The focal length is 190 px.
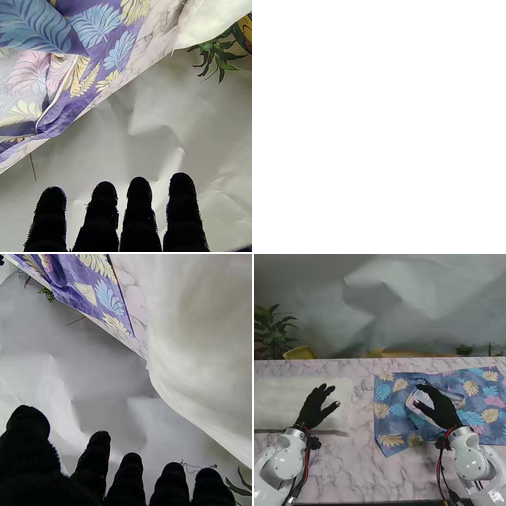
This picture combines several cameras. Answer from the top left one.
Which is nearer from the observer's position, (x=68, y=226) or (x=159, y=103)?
(x=68, y=226)

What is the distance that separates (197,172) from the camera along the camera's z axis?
0.791 meters

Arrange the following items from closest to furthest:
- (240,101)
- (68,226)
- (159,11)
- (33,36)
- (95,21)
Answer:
(33,36) < (95,21) < (159,11) < (68,226) < (240,101)

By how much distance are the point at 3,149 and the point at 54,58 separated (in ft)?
0.745

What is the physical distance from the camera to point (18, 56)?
193 mm

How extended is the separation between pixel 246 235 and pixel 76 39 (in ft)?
2.850

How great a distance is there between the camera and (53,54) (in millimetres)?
215

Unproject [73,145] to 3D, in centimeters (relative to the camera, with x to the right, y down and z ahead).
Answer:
(-18.2, 7.1, 67.6)

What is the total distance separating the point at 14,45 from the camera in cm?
16.0

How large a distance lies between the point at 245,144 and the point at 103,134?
1.962ft

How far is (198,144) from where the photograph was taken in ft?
2.754

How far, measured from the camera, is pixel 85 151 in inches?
26.81

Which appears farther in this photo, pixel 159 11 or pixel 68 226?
pixel 68 226

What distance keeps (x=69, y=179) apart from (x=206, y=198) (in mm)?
532

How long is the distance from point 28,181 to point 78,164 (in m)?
0.157

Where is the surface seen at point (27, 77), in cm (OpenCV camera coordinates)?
(-11.5, -5.7, 22.9)

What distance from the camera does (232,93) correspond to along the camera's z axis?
2.893 feet

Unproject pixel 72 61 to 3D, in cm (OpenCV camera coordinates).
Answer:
(-6.6, -8.0, 24.1)

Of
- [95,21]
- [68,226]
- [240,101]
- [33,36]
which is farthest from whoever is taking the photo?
[240,101]

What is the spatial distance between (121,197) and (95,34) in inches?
21.55

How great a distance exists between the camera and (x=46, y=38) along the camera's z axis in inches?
6.75

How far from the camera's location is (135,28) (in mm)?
326
